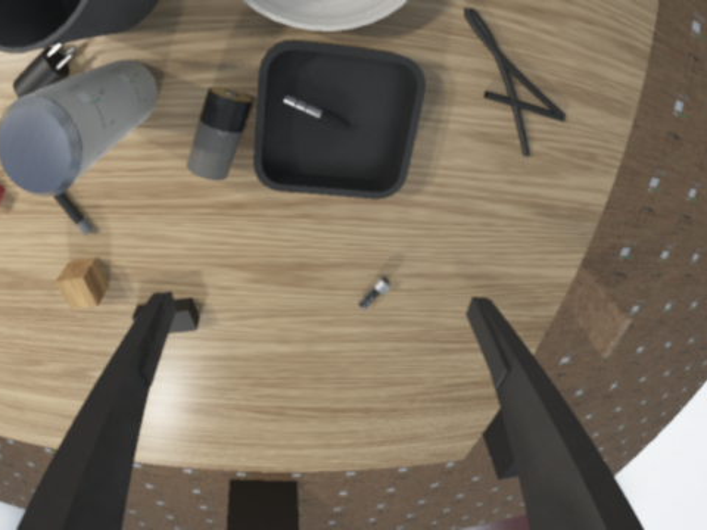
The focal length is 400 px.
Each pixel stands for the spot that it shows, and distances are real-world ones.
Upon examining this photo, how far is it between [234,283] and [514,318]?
1.038ft

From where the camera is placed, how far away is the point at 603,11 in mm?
252

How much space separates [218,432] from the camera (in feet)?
1.648

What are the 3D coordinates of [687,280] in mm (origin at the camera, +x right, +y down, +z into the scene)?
(2101, 94, 1902)

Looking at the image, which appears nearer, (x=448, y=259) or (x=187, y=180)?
(x=187, y=180)

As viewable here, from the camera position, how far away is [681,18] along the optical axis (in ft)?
3.334

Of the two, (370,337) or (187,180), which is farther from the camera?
(370,337)

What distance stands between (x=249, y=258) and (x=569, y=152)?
0.312 metres

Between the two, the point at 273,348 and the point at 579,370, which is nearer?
the point at 273,348

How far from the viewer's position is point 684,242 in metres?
1.705

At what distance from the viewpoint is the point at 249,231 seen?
33.1cm

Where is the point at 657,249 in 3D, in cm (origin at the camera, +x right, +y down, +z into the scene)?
(161.5, -7.9, 169.4)

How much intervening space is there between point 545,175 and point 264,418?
0.439 m

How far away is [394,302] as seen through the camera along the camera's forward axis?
401 mm

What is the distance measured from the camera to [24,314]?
34.3 centimetres

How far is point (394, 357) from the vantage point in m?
0.450

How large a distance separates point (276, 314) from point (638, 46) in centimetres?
44.7

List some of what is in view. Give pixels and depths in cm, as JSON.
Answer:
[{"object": "block", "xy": [83, 283], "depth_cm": 29.5}, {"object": "battery", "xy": [218, 133], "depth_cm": 24.7}, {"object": "can", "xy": [72, 125], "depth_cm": 13.8}, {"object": "tray", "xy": [349, 94], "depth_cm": 27.4}, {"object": "bolt", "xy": [377, 287], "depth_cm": 36.9}, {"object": "plug", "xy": [320, 114], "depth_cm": 27.2}]
